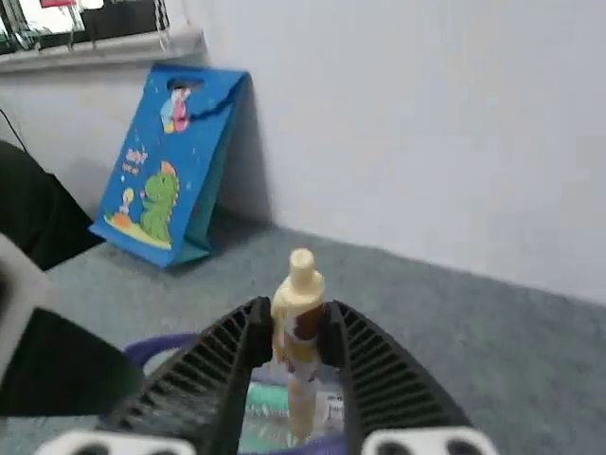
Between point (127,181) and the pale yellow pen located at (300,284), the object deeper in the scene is point (127,181).
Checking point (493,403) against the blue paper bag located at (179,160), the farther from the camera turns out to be the blue paper bag located at (179,160).
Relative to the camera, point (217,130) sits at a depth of 21 inches.
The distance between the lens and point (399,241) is 20 inches.
